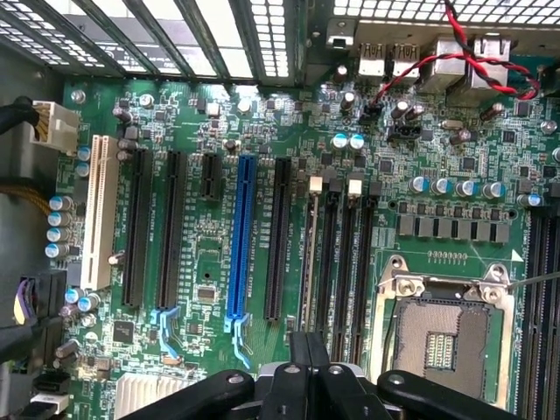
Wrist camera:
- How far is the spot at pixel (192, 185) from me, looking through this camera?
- That's 0.201 metres.
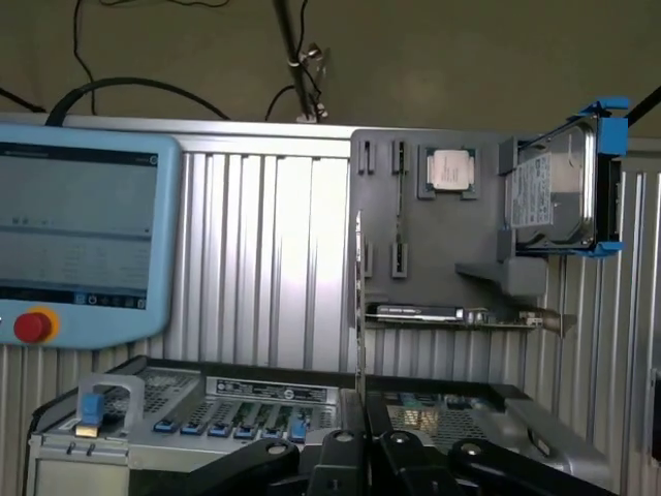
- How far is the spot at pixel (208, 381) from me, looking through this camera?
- That's 0.433 metres.
